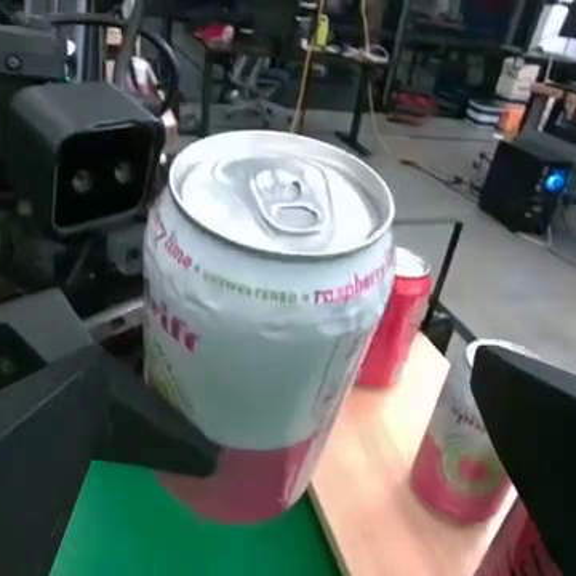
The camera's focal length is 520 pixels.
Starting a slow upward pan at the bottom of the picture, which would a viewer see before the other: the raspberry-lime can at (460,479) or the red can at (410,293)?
the raspberry-lime can
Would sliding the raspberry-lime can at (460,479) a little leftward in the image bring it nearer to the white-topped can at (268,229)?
yes
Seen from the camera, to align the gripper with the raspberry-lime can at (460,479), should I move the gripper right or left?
right
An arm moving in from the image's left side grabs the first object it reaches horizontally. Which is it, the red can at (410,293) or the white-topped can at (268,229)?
the white-topped can
